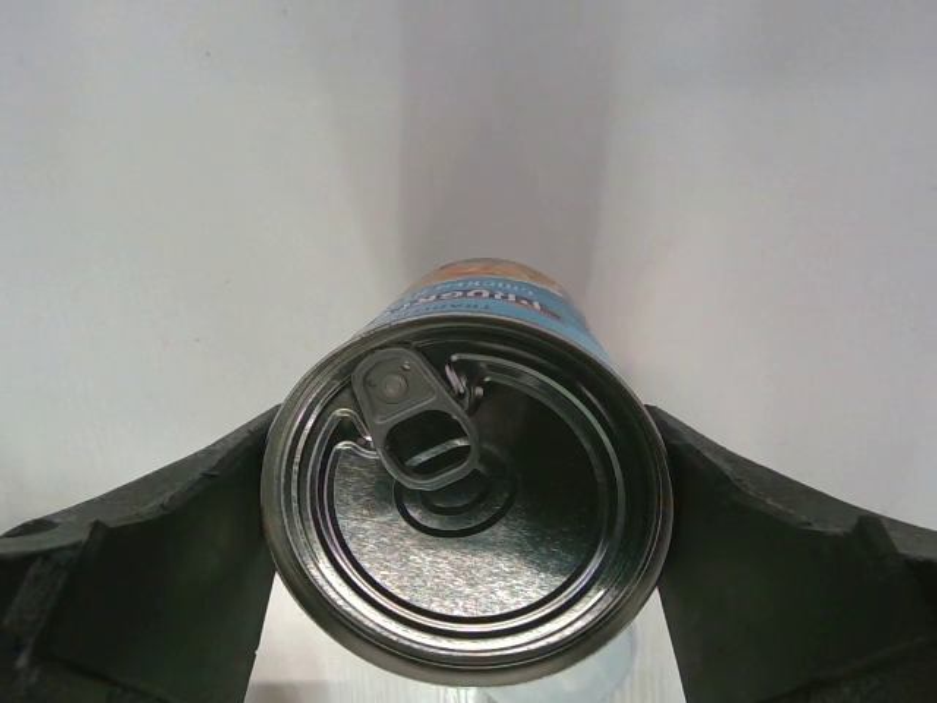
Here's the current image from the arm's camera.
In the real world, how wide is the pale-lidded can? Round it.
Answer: 8 cm
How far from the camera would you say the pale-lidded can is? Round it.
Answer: 12 cm
